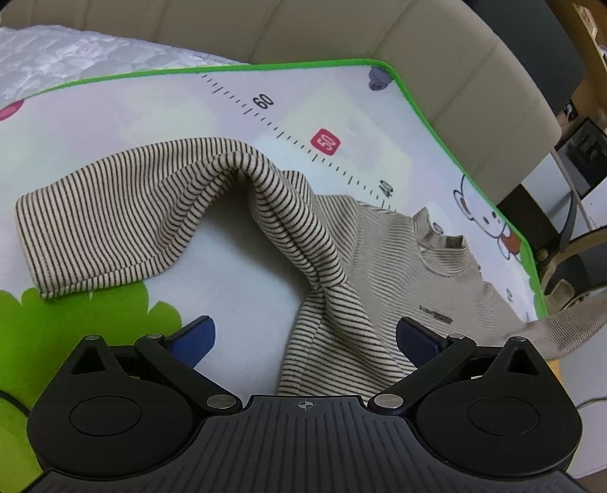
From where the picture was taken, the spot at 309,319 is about 194 millimetres away.
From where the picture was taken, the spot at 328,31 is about 364 millimetres away.
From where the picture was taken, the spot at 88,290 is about 136 millimetres away.
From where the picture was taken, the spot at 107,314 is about 137 millimetres away.
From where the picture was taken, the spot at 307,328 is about 190 millimetres away.
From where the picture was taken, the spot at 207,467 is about 38 millimetres away.
